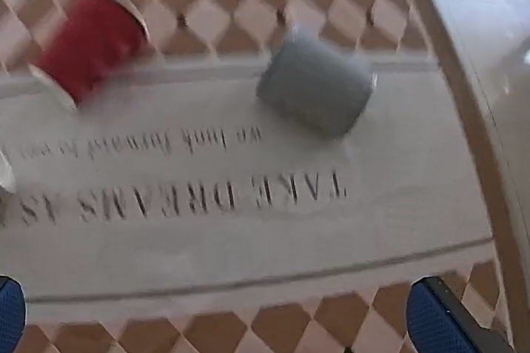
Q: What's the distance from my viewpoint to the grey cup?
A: about 431 millimeters
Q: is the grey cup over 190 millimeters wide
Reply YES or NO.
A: NO
